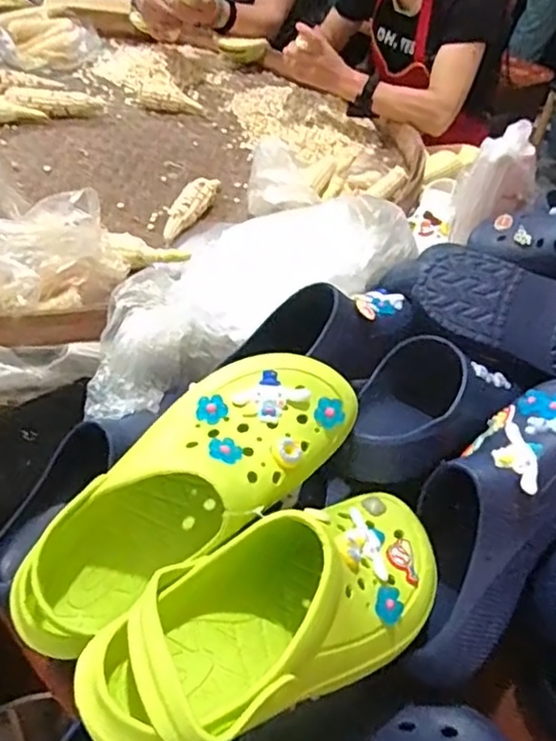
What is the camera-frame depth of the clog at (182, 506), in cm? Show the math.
Edge pixels: (11, 620), (340, 374)
Physical size across the line of sight ≈ 30.6 cm
Size in the image = √((340 - 11)² + (620 - 374)²) = 411 px
Focal length ≈ 630 px
Distance = focal length · physical size / size in the image = 630 · 30.6 / 411 = 46.9 cm
